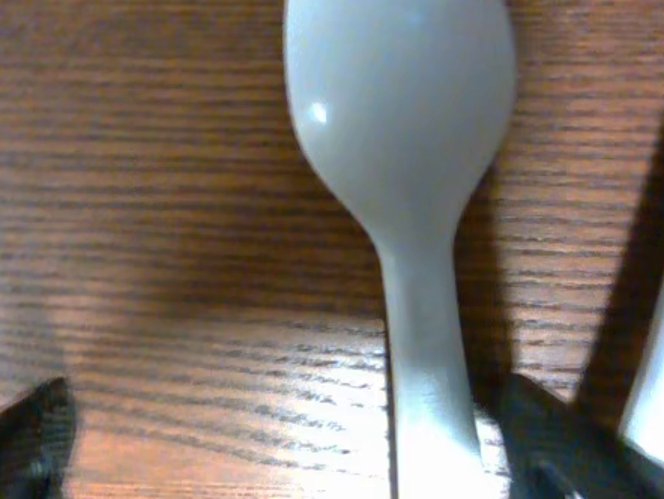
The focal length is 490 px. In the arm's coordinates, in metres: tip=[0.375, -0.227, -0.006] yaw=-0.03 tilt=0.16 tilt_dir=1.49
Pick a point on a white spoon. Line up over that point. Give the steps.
White spoon: pixel (406, 125)
Going straight down, the gripper lands at: (272, 397)
Error right in the image ~ 0.018 m
Error up in the image ~ 0.055 m
Image right, in the arm's axes = (cos(yaw), sin(yaw)) = (cos(-0.03), sin(-0.03)) = (1.000, -0.030)
Image up, in the arm's axes = (-sin(yaw), cos(yaw)) = (0.030, 1.000)
Move = error right * image right + error up * image up = 0.018 * (1.000, -0.030) + 0.055 * (0.030, 1.000) = (0.020, 0.054) m
New position = tip + move = (0.375, -0.227) + (0.020, 0.054) = (0.395, -0.173) m
Length of the move = sqrt(0.020**2 + 0.054**2) = 0.058 m
Already lined up (within 0.02 m)? 0.058 >= 0.02, so no
